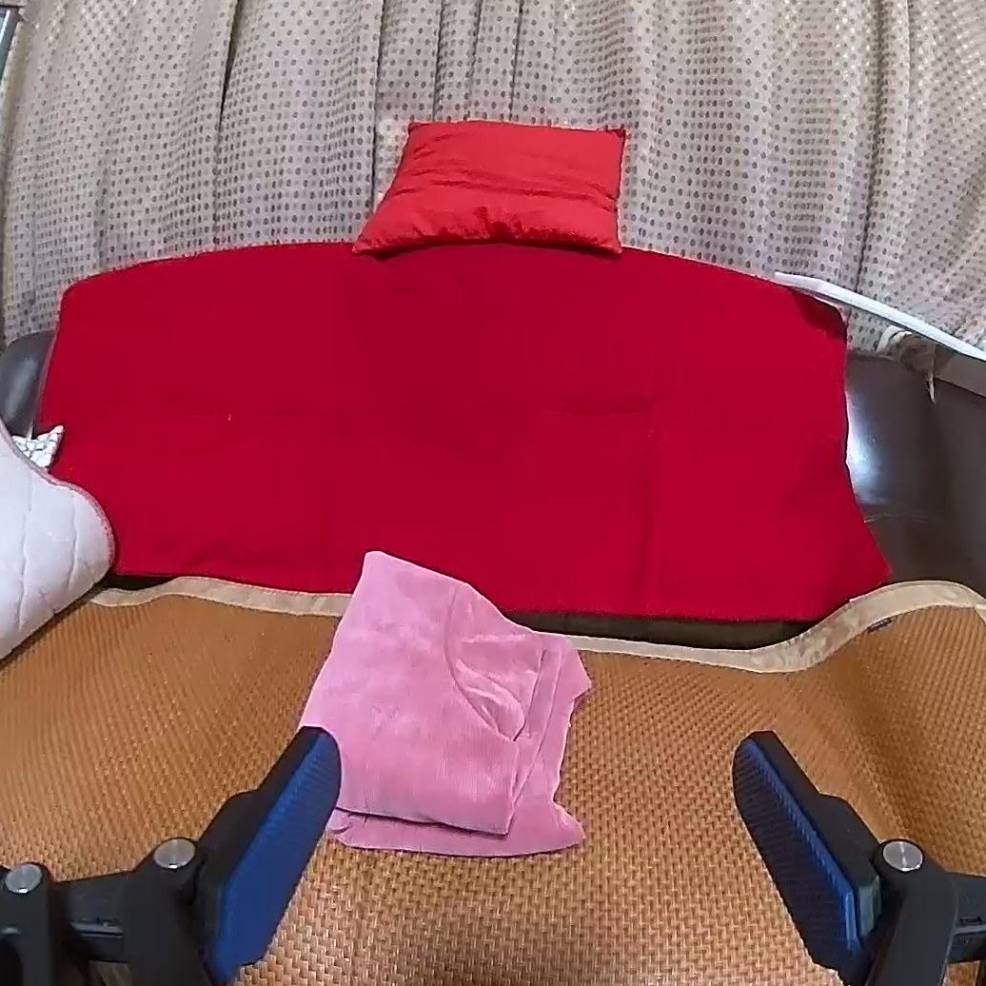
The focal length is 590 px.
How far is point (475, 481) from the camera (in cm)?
72.8
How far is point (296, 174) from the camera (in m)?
0.834
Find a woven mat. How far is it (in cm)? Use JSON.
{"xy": [615, 910], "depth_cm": 35.2}
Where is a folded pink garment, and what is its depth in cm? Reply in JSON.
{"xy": [443, 710], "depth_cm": 40.8}
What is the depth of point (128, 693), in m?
0.464
